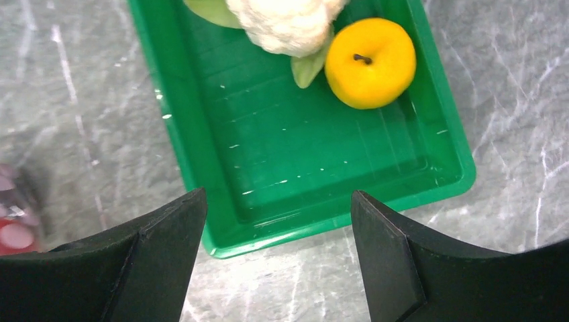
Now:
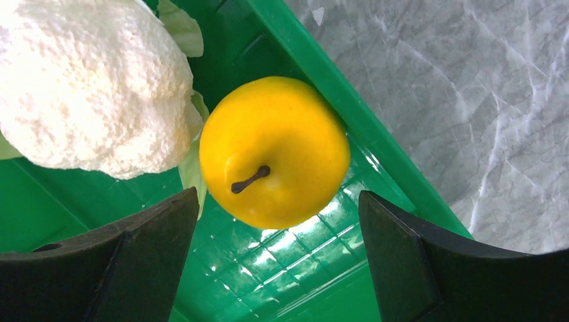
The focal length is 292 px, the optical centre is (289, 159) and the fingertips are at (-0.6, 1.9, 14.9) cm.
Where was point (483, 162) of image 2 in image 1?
[477, 138]
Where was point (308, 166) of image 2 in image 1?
[395, 65]
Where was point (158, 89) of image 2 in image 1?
out of view
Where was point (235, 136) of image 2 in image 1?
[365, 29]
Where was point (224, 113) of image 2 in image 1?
[358, 24]
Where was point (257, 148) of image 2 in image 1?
[372, 41]
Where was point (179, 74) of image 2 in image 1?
out of view
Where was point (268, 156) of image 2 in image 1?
[375, 50]
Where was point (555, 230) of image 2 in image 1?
[510, 203]
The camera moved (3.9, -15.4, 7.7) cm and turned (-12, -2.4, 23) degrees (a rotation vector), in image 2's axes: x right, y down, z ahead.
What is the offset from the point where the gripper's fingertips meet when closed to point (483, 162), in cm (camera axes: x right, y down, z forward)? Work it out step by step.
Same point in image 1: (477, 138)
Lens distortion: small
With the camera's turn undone = (477, 138) rotated by (12, 2.4, -23) degrees = (470, -8)
Parallax in y = -8 - 162 = -170 px
Pixels from centre = -8 - 159 = -167 px
Depth = (focal length · move down - pixels from centre · move ahead) / parallax = (292 · (-15.4) - (-167) · 7.7) / (-170) = (-4496.8 - (-1285.9)) / (-170) = -3210.9 / (-170) = 18.9 cm
Right of the camera = (x - centre x) · depth / focal length = (483 - 289) · 18.9 / 292 = 12.6 cm
Down from the camera = (y - centre y) · depth / focal length = (162 - 159) · 18.9 / 292 = 0.2 cm
Offset = (right, down, depth) - fingertips = (12.6, 0.2, 18.9) - (-0.6, 1.9, 14.9) = (13.2, -1.7, 4.0) cm
If I closed now, would that point be between the fingertips? no
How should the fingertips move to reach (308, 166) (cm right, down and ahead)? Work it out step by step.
Same point in image 1: (395, 65)
Lens distortion: small
With the camera's turn undone = (395, 65) rotated by (12, 2.4, -23) degrees = (357, -52)
Parallax in y = -52 - 166 = -218 px
Pixels from centre = -52 - 159 = -211 px
Depth = (focal length · move down - pixels from centre · move ahead) / parallax = (292 · (-15.4) - (-211) · 7.7) / (-218) = (-4496.8 - (-1624.7)) / (-218) = -2872.1 / (-218) = 13.2 cm
Right of the camera = (x - centre x) · depth / focal length = (308 - 289) · 13.2 / 292 = 0.9 cm
Down from the camera = (y - centre y) · depth / focal length = (166 - 159) · 13.2 / 292 = 0.3 cm
Offset = (right, down, depth) - fingertips = (0.9, 0.3, 13.2) - (-0.6, 1.9, 14.9) = (1.5, -1.6, -1.7) cm
If I closed now, would that point be between the fingertips? no
